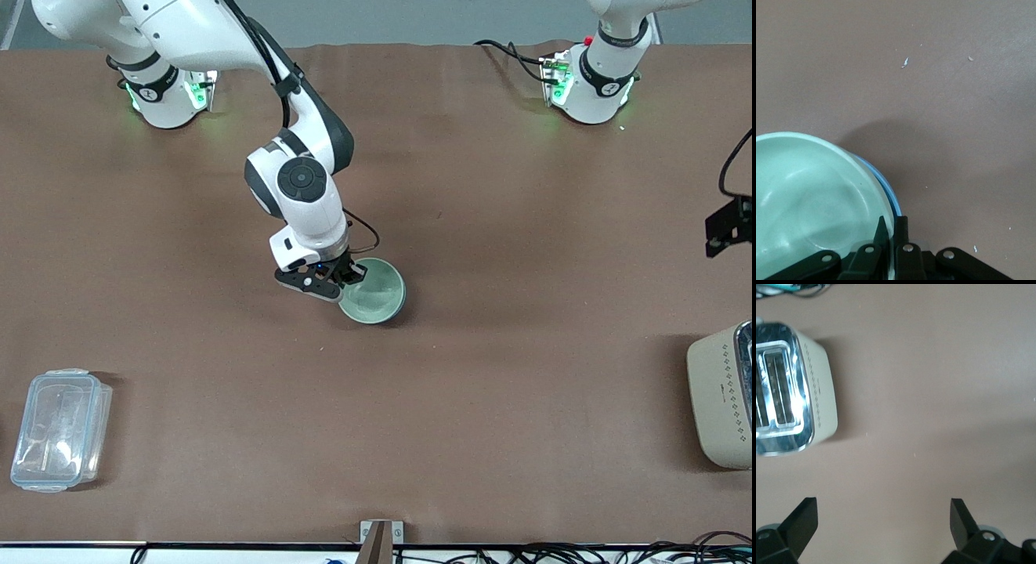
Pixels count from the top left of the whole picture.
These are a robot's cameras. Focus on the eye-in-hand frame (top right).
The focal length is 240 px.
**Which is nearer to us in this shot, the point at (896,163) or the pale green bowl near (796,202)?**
Of the point at (896,163) and the pale green bowl near (796,202), the lower depth value goes to the pale green bowl near (796,202).

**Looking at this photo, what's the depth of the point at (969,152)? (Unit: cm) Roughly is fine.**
The z-distance from the camera to the point at (969,152) is 21 centimeters.

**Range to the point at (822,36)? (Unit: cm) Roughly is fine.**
Measured from the camera, the point at (822,36) is 23 centimeters away.

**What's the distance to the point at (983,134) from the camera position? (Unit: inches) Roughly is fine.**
From where the picture was taken, the point at (983,134) is about 8 inches away.

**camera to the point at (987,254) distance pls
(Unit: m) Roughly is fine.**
The point at (987,254) has a depth from the camera of 0.21 meters.

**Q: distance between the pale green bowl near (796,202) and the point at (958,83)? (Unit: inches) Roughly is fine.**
Between the pale green bowl near (796,202) and the point at (958,83), the distance is 7 inches.

